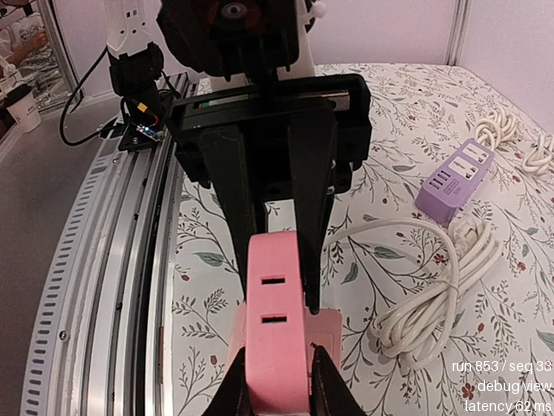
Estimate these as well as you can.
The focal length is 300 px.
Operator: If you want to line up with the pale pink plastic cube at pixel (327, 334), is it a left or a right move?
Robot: right
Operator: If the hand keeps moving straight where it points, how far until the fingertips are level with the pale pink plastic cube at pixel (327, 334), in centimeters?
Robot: 3.9cm
